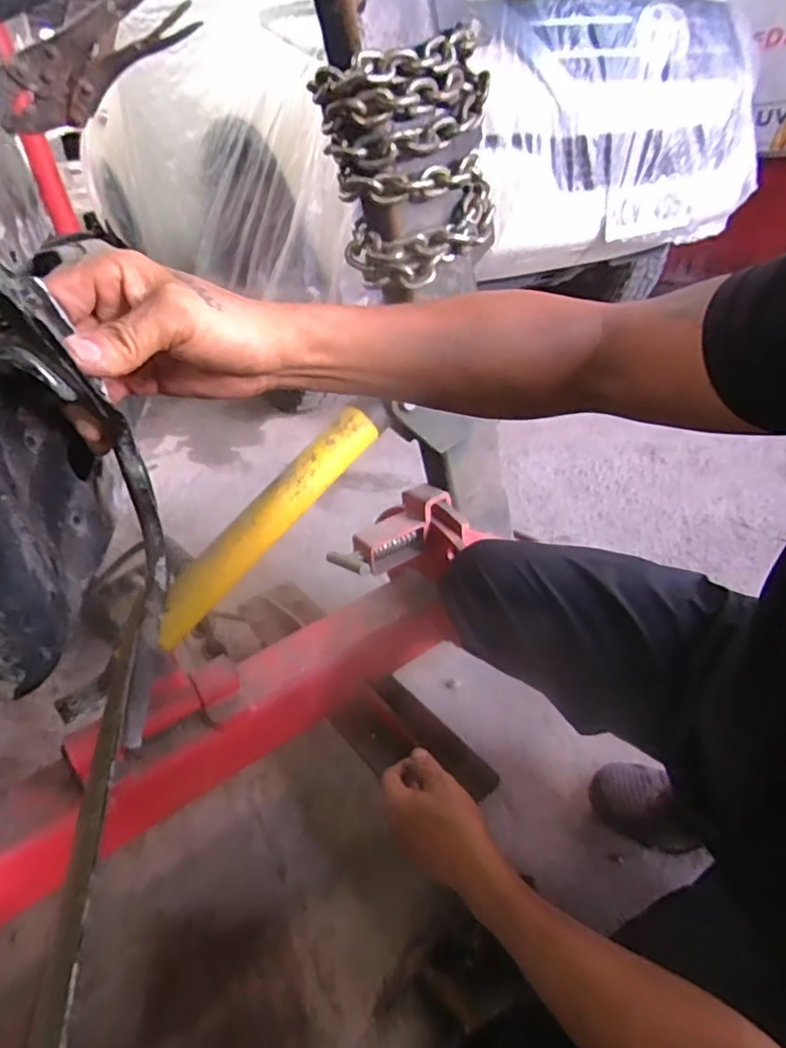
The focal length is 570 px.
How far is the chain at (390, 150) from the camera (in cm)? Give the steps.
Edge pixels: (317, 0), (408, 298)
True size ≈ 35.8 cm
Size in the image = √((408 − 317)² + (298 − 0)²) = 312 px
Depth = focal length × true size ÷ size in the image = 570 × 35.8 ÷ 312 = 65.4 cm
